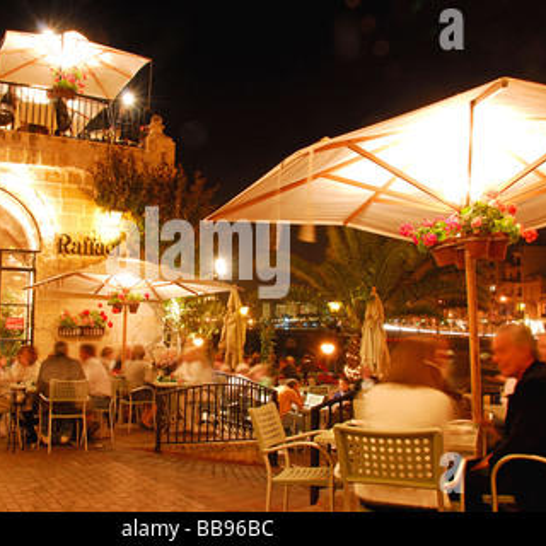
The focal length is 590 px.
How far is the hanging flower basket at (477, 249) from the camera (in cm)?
473.4
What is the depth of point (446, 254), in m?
5.031
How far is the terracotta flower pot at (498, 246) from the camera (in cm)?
473.0
